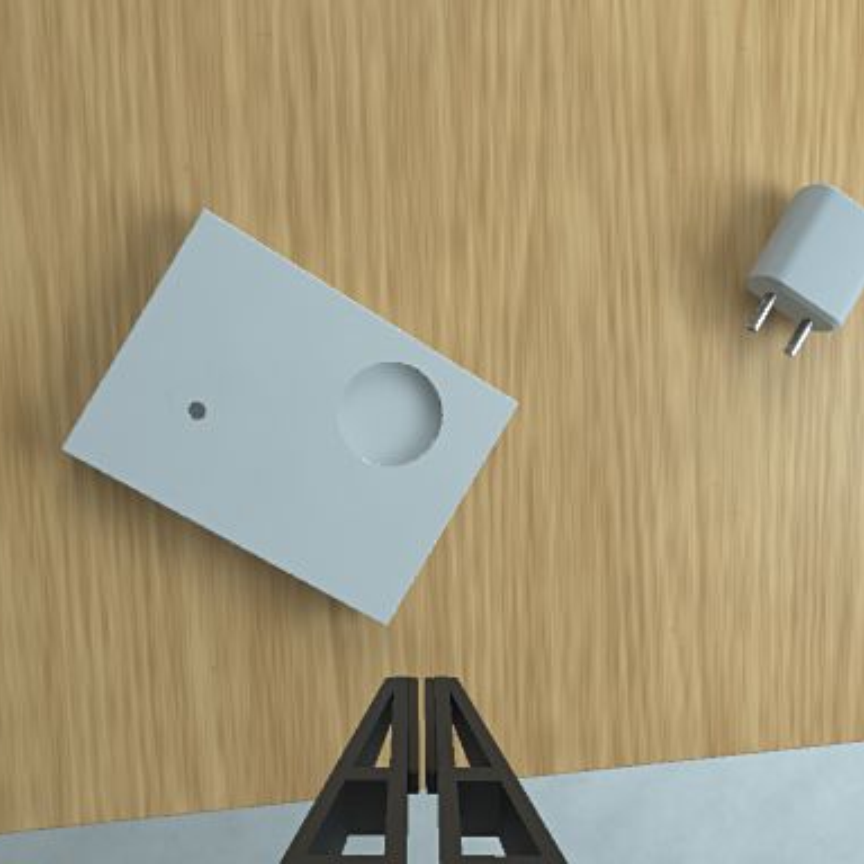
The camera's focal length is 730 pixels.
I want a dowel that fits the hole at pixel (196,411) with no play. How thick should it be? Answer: about 0.7 cm
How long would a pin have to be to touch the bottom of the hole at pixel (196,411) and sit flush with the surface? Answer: about 0.5 cm
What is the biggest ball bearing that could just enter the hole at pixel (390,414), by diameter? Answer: about 3.9 cm
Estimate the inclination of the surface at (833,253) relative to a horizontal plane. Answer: about 0 deg
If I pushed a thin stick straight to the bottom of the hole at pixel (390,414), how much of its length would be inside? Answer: about 0.4 cm
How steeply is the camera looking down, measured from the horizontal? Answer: about 79 deg
